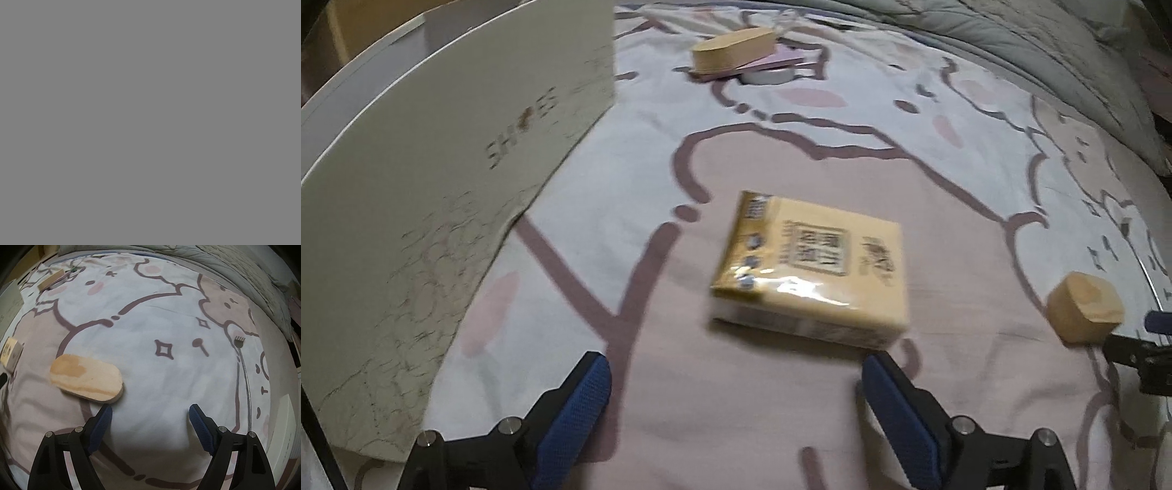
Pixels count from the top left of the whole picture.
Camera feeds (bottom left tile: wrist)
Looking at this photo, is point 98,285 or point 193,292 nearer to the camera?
point 98,285

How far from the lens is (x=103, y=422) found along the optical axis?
0.298 ft

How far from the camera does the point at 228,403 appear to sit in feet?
0.477

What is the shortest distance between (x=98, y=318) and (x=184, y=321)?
141mm

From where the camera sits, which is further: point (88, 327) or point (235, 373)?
point (235, 373)

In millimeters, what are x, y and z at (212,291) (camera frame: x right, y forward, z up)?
(179, 240, 243)

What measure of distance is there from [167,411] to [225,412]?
0.094 metres

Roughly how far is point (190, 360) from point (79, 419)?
15.9 cm

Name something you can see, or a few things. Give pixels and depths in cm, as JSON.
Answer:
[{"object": "flat oval wooden board", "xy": [86, 377], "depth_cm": 9.9}]

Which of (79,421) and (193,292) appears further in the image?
(193,292)

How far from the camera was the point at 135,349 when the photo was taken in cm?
14.2

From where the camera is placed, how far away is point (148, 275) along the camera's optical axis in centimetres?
20.4

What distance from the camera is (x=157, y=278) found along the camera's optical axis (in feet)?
0.673

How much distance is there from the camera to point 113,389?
101mm

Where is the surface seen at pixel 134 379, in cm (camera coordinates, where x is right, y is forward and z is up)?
(-1.9, 13.1, -0.5)

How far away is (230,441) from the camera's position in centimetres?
5.5

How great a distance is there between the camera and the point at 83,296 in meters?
0.157

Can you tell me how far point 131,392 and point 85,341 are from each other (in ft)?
0.300
